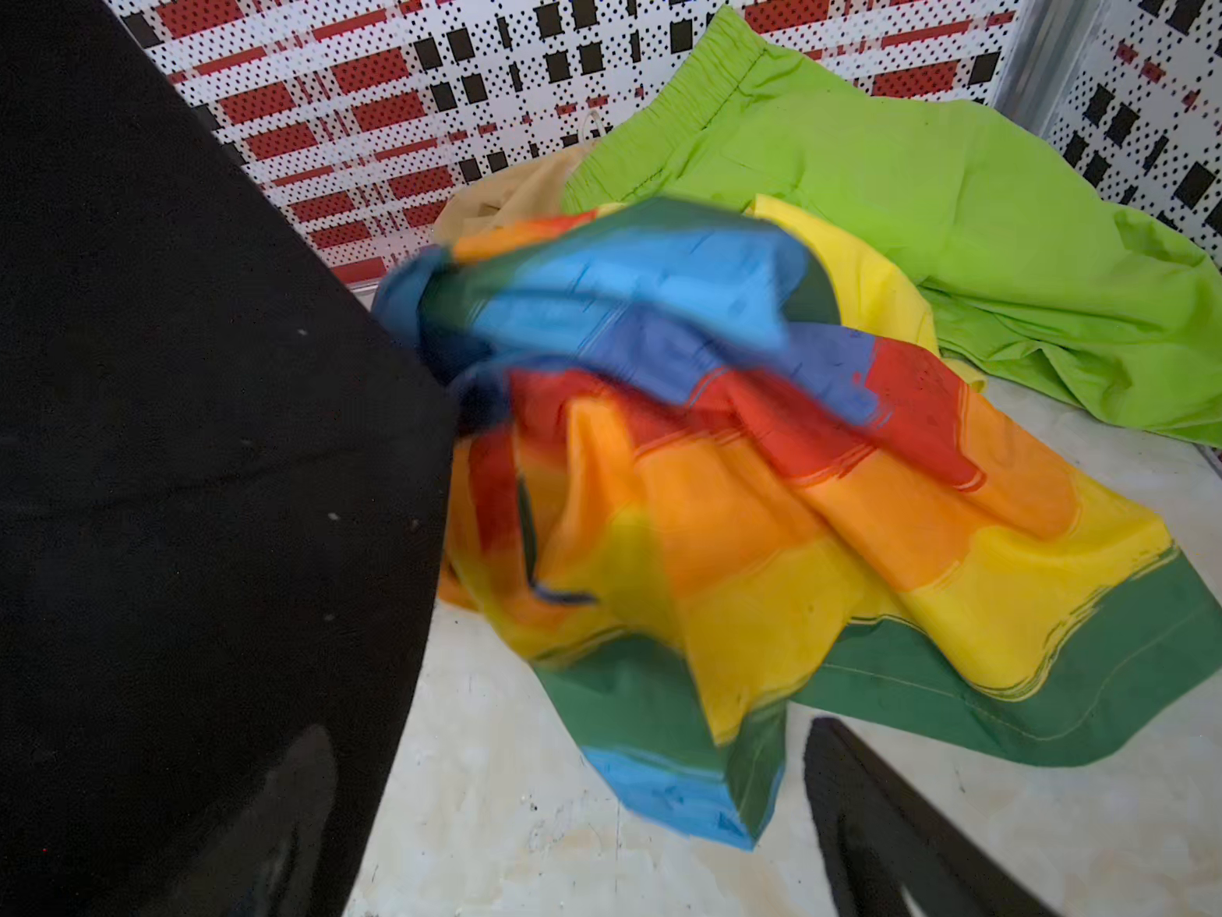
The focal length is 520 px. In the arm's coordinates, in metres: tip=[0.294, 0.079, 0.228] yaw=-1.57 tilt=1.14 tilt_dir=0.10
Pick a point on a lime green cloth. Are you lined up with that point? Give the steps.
Lime green cloth: pixel (1076, 297)
Where the gripper would land, going straight down: (656, 840)
Offset right in the picture ≈ 0.295 m
Offset up in the picture ≈ 0.256 m
Picture right, in the arm's axes = (cos(yaw), sin(yaw)) = (cos(-1.57), sin(-1.57)) = (0.001, -1.000)
Picture up, in the arm's axes = (-sin(yaw), cos(yaw)) = (1.000, 0.001)
Move = offset right × picture right + offset up × picture up = 0.295 × (0.001, -1.000) + 0.256 × (1.000, 0.001) = (0.256, -0.295) m
New position = tip + move = (0.294, 0.079) + (0.256, -0.295) = (0.550, -0.216) m
Length of the move = √(0.256² + (-0.295)²) = 0.391 m
Lined up (within 0.02 m)? 0.391 ≥ 0.02, so no
